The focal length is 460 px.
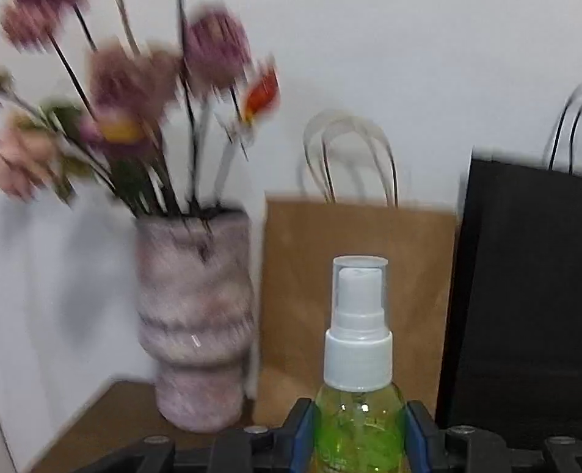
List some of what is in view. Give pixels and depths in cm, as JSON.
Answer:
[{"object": "green spray bottle", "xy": [359, 441], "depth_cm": 12.8}, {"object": "brown paper bag", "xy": [357, 232], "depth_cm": 46.8}, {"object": "black paper bag", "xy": [571, 307], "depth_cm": 38.1}]

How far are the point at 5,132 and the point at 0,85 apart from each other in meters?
0.128

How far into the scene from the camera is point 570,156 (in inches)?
17.79

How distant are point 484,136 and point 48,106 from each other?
18.51 inches

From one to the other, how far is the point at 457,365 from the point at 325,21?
0.404 m

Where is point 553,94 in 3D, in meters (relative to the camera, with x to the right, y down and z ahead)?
(0.292, -0.175, 0.445)

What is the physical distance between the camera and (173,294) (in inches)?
17.29

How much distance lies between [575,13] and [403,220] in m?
0.336

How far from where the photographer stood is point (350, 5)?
1.553 feet

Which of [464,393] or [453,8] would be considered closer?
[464,393]

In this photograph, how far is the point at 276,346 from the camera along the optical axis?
1.673 feet

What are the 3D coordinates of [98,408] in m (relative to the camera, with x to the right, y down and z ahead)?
(-0.253, 0.207, 0.516)

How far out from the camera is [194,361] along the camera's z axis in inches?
17.85

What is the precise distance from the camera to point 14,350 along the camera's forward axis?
67.1 centimetres

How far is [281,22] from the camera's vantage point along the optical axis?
19.36 inches

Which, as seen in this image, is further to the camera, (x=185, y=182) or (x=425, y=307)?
(x=185, y=182)

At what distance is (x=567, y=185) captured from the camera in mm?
371

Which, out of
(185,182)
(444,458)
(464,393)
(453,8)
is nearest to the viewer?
(444,458)
